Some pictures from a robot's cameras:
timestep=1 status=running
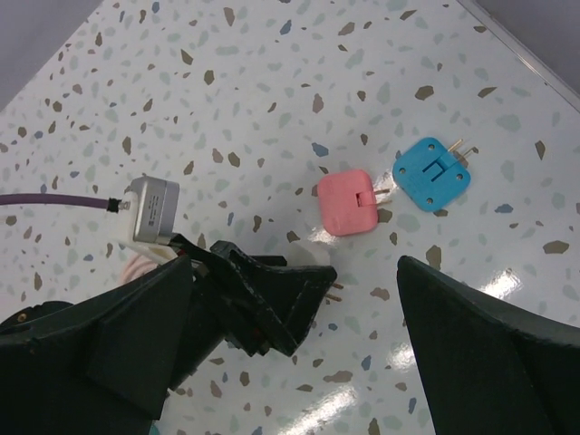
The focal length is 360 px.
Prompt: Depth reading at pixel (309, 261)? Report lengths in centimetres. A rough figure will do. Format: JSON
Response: {"result_cm": 37}

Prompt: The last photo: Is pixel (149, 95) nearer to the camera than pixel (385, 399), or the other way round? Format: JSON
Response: {"result": "pixel (385, 399)"}

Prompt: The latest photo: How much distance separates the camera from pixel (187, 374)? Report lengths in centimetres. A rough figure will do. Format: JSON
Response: {"result_cm": 25}

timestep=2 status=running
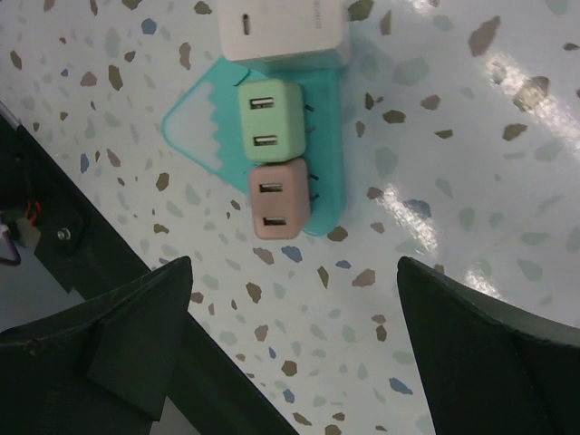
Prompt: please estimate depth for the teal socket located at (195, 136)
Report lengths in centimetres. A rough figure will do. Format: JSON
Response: {"result_cm": 23}

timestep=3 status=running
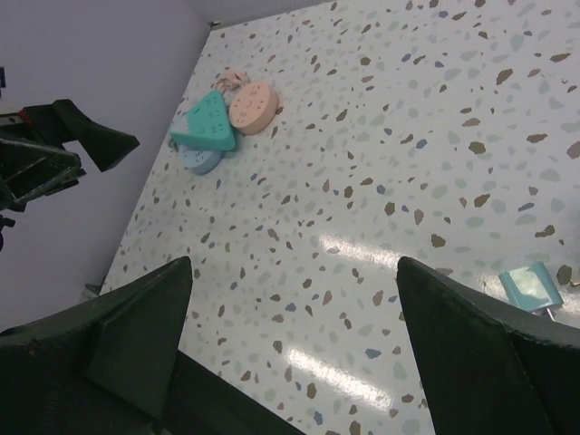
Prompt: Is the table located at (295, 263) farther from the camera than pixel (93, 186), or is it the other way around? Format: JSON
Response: {"result": "pixel (93, 186)"}

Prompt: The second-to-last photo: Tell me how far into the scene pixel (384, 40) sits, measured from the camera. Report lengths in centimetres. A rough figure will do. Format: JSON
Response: {"result_cm": 21}

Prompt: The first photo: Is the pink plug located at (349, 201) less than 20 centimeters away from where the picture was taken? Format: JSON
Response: {"result": false}

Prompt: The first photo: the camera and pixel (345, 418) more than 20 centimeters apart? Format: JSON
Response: {"result": true}

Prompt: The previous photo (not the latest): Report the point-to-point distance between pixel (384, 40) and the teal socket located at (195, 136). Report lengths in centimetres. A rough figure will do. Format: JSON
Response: {"result_cm": 13}

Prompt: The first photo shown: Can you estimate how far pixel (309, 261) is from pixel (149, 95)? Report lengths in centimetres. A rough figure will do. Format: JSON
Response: {"result_cm": 30}

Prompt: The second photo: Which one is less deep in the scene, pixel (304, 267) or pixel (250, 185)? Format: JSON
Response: {"result": "pixel (250, 185)"}

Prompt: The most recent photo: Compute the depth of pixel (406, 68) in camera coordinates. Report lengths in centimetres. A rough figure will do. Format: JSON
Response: {"result_cm": 53}

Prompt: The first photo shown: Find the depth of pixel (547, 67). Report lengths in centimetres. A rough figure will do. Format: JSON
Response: {"result_cm": 34}

